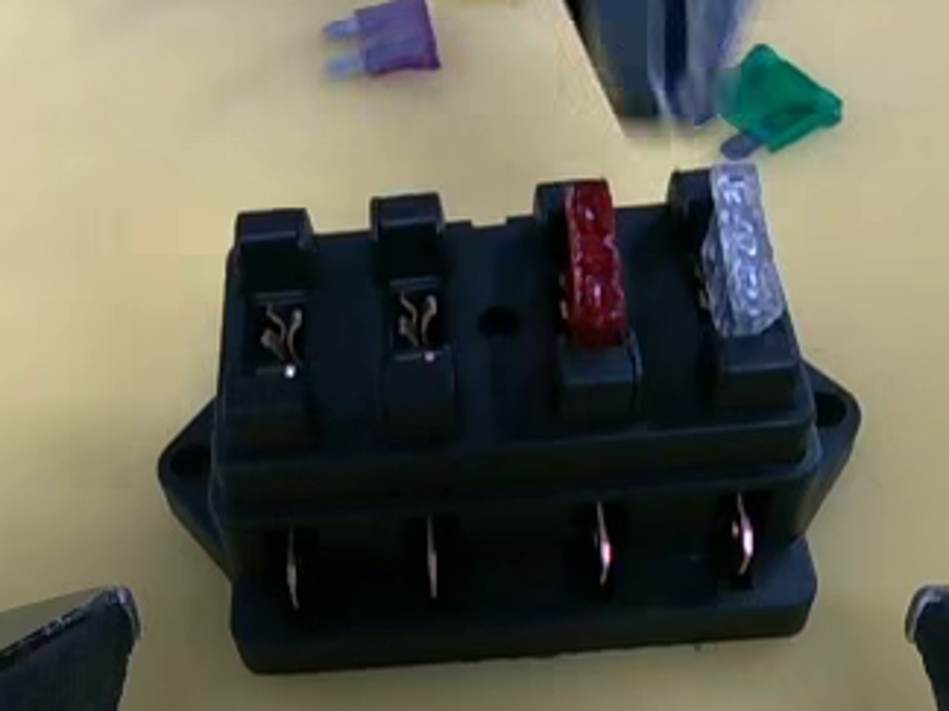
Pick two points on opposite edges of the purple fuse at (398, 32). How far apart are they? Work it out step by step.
Actual span: about 1.6 cm
Edges: (342, 40), (432, 28)
Span in the image = sqrt((432 - 342)^2 + (40 - 28)^2) = 91 px
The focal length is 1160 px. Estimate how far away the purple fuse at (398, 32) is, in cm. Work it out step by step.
Depth = focal length * actual span / span in the image = 1160 * 1.6 / 91 = 20.4 cm
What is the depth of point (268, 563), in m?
0.12
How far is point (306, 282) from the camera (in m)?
0.12
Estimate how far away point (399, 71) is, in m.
0.19
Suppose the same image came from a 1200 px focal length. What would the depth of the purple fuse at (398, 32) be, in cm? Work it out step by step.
Depth = focal length * actual span / span in the image = 1200 * 1.6 / 91 = 21.1 cm
